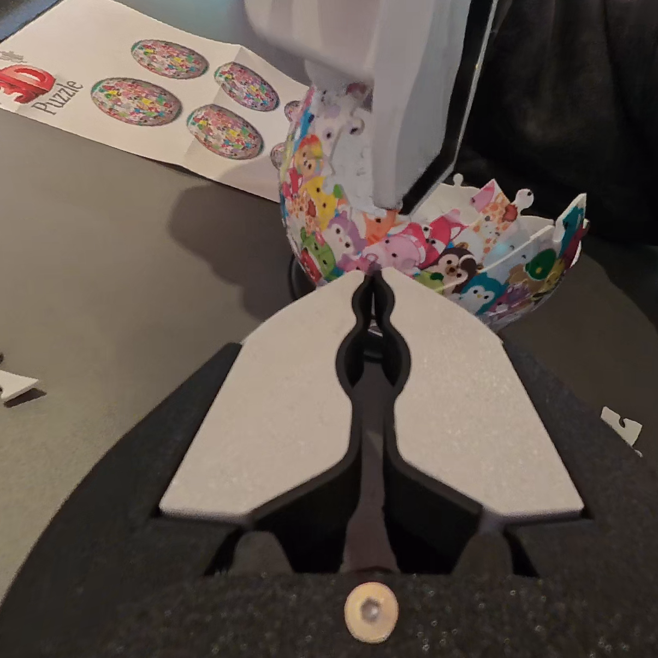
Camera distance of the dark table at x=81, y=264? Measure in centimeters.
19.3 centimeters
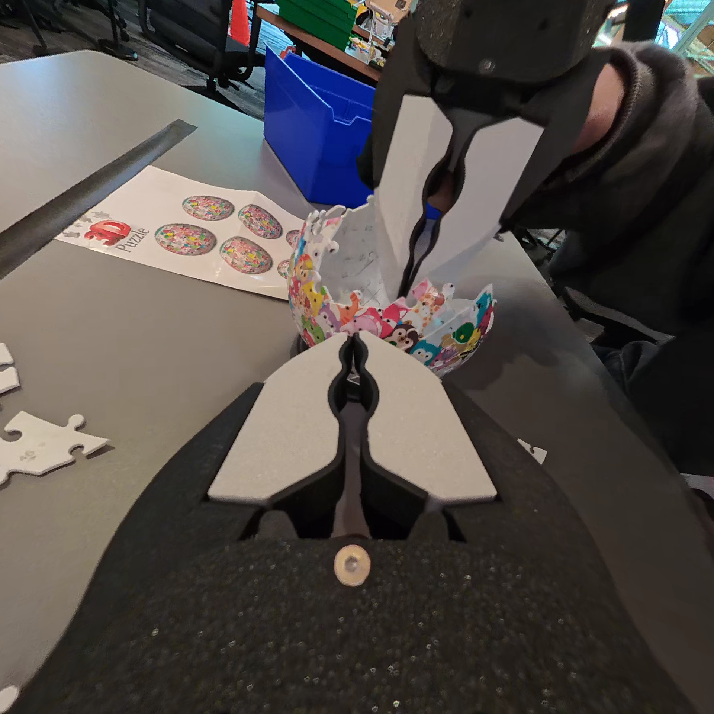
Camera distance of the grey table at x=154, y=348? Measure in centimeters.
18.5 centimeters
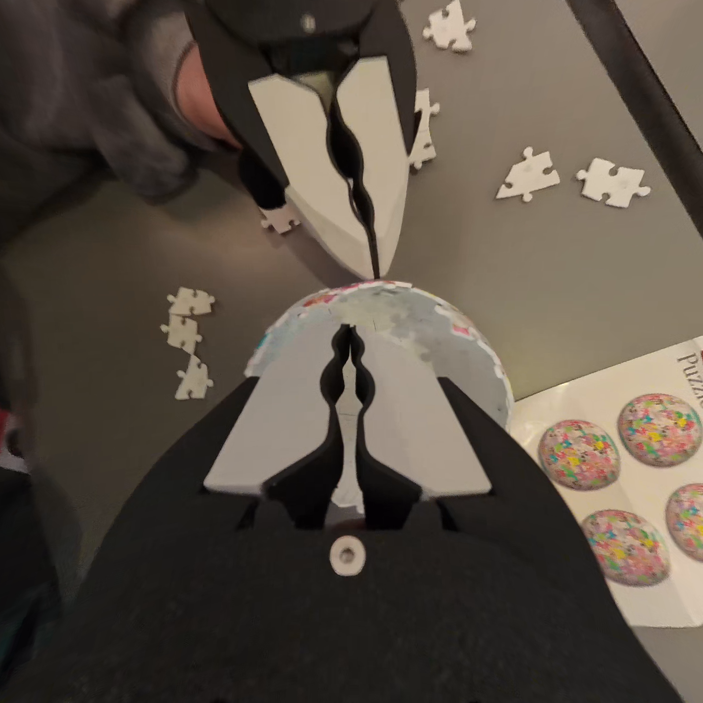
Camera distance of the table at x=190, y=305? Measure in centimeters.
25.8 centimeters
